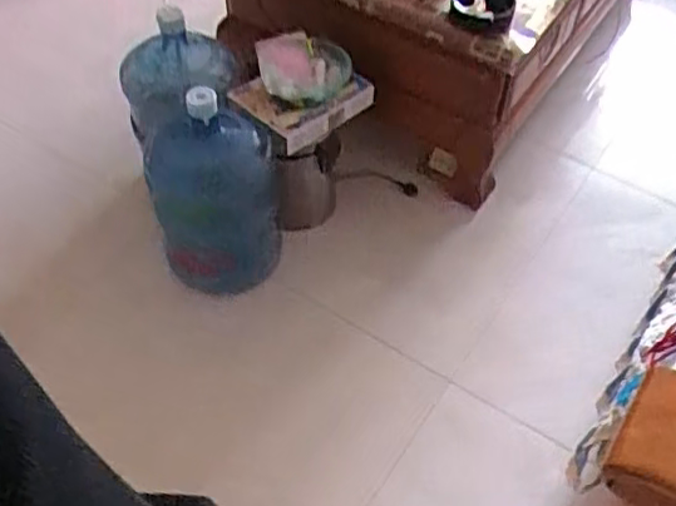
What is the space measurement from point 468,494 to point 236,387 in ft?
2.252

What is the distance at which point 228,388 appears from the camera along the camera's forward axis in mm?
1928

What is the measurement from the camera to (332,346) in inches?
68.24

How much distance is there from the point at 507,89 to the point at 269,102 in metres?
0.533

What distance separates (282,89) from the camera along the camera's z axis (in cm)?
164.4

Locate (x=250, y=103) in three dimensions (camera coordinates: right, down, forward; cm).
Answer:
(-19.5, -33.4, 169.1)

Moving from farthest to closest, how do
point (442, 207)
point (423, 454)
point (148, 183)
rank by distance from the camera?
point (442, 207) > point (148, 183) > point (423, 454)

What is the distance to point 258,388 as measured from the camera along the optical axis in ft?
6.162

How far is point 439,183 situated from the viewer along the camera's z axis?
1988 millimetres

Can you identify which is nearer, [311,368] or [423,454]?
[423,454]

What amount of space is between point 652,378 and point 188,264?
1132 mm

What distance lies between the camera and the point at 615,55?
238.8cm

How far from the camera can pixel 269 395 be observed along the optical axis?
6.163ft

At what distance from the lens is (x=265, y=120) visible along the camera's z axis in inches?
66.59

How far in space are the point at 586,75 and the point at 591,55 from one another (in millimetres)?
62

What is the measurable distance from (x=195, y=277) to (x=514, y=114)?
86.3 centimetres

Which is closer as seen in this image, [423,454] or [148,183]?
[423,454]

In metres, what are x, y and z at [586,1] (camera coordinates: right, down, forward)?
(0.579, -0.587, 1.739)

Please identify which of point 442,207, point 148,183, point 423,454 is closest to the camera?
point 423,454

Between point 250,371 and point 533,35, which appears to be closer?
point 533,35

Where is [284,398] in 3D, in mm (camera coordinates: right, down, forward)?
(-130, 354, 1835)

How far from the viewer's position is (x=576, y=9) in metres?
1.680

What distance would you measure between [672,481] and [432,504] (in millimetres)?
682
